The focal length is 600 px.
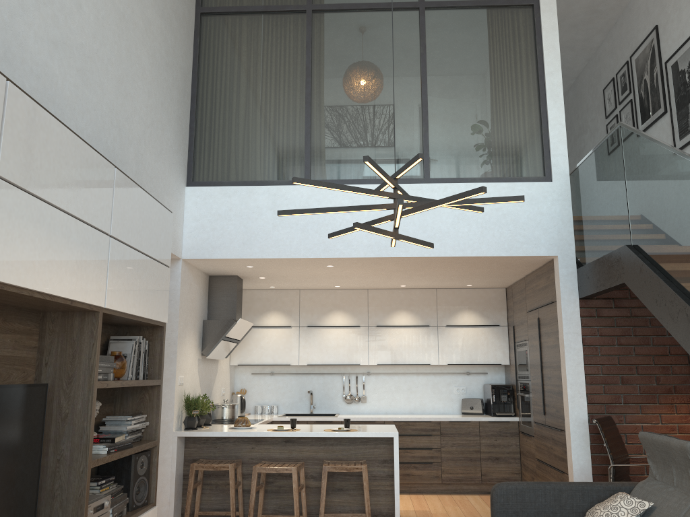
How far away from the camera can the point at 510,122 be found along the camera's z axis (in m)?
5.73

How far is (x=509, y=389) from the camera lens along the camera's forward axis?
709 centimetres

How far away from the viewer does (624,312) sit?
530 cm

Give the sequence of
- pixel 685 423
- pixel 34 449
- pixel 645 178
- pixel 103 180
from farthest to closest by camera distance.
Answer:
1. pixel 685 423
2. pixel 645 178
3. pixel 103 180
4. pixel 34 449

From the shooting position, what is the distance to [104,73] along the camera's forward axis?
3.94 metres

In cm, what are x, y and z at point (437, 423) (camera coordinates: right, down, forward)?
(107, 192, 693)

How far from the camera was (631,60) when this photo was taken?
6899mm

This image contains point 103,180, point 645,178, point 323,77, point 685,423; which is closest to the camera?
point 103,180

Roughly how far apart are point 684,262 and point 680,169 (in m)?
0.57

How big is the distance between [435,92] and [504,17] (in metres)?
1.05

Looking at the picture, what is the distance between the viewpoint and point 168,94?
17.2 feet

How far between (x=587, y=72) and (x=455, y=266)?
4.21 meters

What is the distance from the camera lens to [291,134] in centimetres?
579

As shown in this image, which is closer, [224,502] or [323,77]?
[224,502]

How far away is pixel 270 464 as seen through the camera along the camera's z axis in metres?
5.12

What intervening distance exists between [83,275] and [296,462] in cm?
298

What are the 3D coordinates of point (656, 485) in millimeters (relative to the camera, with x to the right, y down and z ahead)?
(1885, 1371, 3614)

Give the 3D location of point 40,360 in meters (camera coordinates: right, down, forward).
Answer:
(-1.57, 0.53, 3.08)

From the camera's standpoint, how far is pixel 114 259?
326 cm

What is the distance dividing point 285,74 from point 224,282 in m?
2.27

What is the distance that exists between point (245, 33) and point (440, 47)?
1.95 m

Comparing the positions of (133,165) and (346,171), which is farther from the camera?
(346,171)

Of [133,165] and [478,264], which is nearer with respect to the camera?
[133,165]
